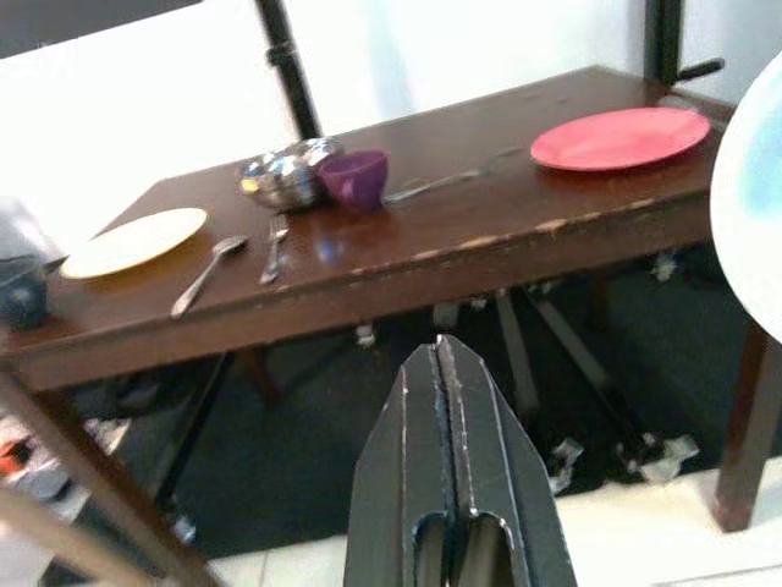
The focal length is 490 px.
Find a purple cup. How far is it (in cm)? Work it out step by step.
Location: (354, 179)
Opposite edges: (325, 188), (387, 178)
Apparent span = √((387 - 325)² + (188 - 178)²) = 63 px
Physical span ≈ 8.3 cm
Depth = focal length · physical span / apparent span = 490 · 8.3 / 63 = 64.6 cm
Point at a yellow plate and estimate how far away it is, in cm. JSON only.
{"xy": [133, 241], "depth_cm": 74.6}
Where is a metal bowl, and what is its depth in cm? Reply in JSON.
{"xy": [284, 179], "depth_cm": 68.5}
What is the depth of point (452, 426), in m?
0.080
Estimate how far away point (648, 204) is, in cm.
48.2
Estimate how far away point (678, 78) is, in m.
1.098
